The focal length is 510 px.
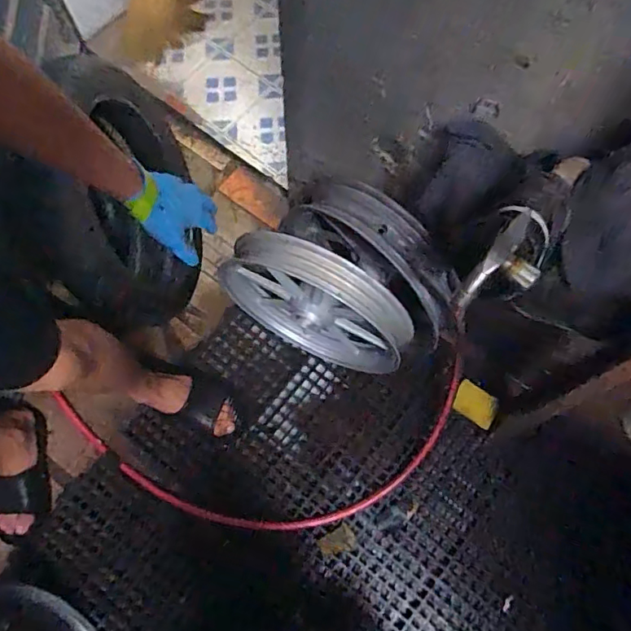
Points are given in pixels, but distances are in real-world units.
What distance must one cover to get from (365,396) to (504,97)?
2.204ft

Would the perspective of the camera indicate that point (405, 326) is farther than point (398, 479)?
No

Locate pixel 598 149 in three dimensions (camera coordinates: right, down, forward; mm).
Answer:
(325, -189, 609)

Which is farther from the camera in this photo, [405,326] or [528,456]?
[528,456]

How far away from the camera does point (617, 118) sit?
578 mm

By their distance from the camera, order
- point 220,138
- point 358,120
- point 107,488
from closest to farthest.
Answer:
point 358,120, point 107,488, point 220,138

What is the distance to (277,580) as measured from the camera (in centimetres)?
99.9

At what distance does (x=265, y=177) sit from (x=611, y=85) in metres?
0.895

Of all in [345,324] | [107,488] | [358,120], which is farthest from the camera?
[107,488]

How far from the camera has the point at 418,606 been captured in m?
0.990

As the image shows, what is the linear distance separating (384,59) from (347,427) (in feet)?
2.330

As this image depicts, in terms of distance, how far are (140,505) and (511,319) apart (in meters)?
0.864

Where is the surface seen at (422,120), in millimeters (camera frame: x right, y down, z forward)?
(153, -280, 762)

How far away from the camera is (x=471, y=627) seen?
972 mm

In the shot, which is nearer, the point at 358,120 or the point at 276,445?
the point at 358,120

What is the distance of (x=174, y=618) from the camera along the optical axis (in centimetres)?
96.3

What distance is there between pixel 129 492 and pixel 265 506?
0.964 feet

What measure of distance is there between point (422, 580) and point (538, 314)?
1.987ft

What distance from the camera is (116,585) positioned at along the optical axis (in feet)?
3.257

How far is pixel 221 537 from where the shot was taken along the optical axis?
3.323 ft

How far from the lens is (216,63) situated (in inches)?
56.95

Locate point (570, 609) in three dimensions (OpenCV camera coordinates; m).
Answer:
(0.483, 0.559, 0.955)

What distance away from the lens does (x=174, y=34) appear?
147.2 cm
